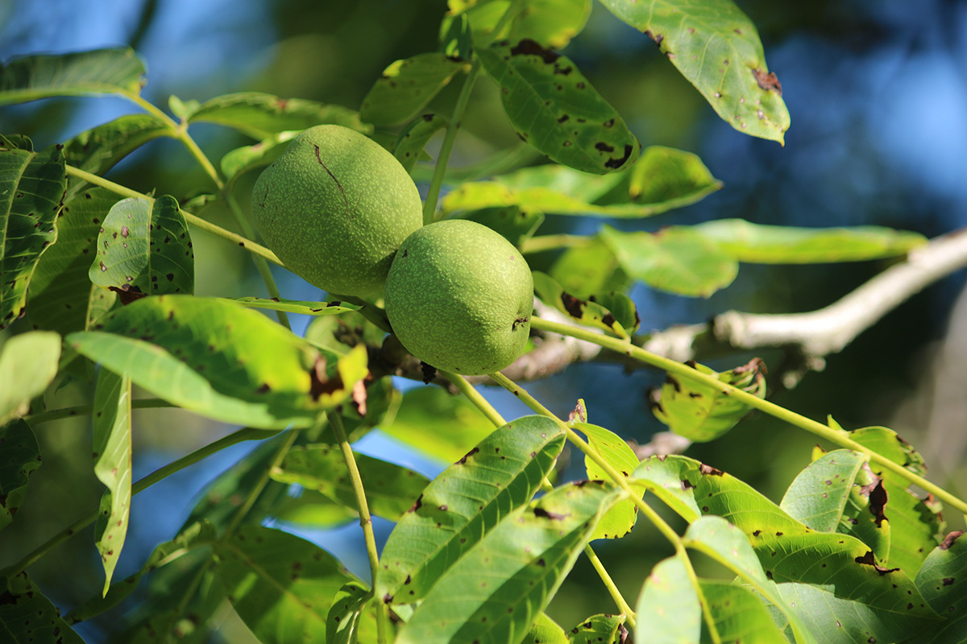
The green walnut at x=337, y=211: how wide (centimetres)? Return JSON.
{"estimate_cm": 4.6}

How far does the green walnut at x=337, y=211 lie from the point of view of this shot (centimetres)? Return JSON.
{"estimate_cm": 24.6}

